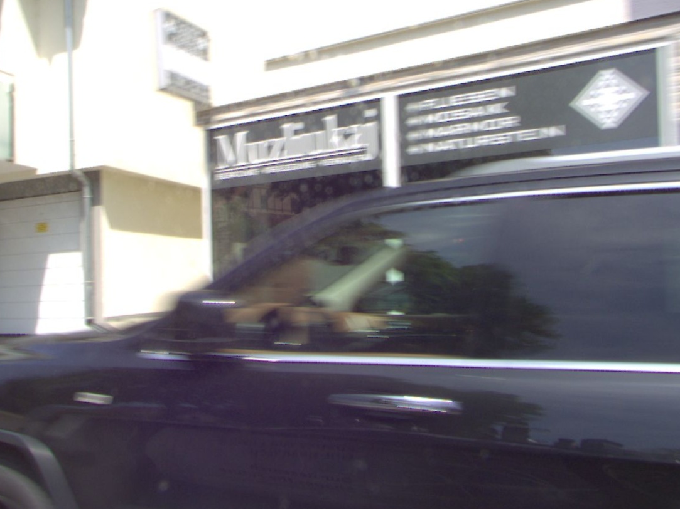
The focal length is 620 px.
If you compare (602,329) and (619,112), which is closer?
(602,329)

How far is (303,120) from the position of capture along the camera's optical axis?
6558mm

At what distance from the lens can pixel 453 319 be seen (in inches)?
127

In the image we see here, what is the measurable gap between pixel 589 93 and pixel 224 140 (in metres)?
3.66

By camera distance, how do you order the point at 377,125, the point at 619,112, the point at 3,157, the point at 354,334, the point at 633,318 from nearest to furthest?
the point at 633,318, the point at 354,334, the point at 619,112, the point at 377,125, the point at 3,157

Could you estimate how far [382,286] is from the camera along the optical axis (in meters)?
3.22

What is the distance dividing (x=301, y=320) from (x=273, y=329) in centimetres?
19

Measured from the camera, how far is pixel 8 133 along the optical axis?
8450 millimetres

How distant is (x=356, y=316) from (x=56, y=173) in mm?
7275

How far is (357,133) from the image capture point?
6.32 meters

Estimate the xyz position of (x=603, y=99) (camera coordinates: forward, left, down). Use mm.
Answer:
(5537, -2170, -1240)

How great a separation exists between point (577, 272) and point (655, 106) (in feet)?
13.8

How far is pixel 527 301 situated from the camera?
5.16ft

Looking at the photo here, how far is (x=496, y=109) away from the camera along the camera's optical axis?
229 inches

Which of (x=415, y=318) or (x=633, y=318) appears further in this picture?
(x=415, y=318)

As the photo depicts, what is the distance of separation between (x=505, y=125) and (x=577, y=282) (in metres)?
4.22

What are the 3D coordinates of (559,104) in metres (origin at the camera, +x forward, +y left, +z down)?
(5.63, -1.85, -1.23)

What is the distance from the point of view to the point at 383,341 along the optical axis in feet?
10.9

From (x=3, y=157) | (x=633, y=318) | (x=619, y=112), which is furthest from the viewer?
(x=3, y=157)

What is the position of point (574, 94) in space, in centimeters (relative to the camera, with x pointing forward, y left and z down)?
(562, -197, -131)

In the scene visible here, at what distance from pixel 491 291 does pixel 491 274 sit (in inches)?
2.0

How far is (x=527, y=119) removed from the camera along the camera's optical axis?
574 centimetres

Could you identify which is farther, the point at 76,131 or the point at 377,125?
the point at 76,131
